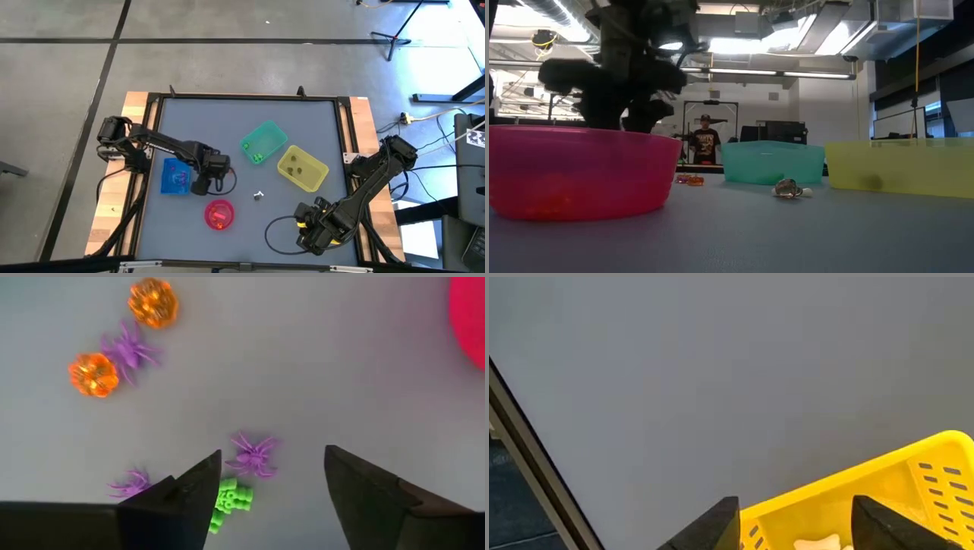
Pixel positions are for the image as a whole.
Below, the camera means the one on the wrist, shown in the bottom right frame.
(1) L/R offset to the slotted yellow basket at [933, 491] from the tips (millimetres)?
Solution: Right: 74mm.
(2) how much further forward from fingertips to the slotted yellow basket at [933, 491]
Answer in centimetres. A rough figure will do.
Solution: About 7cm.
